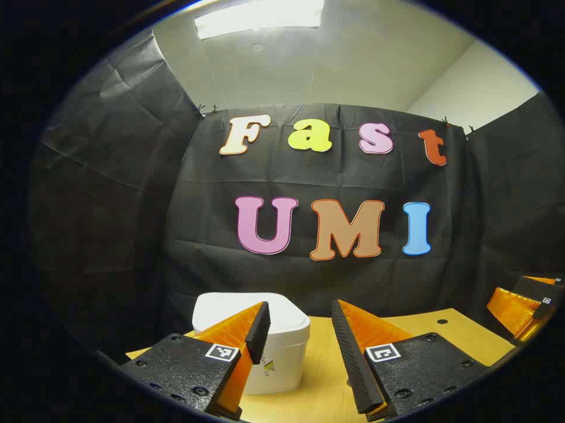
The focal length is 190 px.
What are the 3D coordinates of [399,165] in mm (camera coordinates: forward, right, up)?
(741, 553, 258)

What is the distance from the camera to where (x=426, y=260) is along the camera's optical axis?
65.3cm

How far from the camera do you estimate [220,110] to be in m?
1.143

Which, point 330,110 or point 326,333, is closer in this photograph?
point 326,333

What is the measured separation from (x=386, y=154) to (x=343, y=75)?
1.356m

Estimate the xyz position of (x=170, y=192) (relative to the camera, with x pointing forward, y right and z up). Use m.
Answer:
(0.919, -0.641, 0.119)

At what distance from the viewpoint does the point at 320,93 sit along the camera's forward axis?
1524 millimetres

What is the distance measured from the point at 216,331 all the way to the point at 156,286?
1.026 m

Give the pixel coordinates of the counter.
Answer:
(445,332)

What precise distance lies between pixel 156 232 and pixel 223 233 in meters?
0.387

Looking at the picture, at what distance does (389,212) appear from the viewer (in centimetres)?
73.2

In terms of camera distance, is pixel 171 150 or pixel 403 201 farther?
pixel 171 150

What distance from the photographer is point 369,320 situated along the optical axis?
9.1cm

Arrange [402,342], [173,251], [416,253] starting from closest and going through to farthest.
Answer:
[402,342]
[416,253]
[173,251]

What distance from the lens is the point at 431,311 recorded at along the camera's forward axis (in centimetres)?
59.5

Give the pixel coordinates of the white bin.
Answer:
(281, 346)

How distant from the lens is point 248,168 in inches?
36.09

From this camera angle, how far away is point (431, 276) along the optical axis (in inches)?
24.79

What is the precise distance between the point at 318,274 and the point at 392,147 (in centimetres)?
78.8
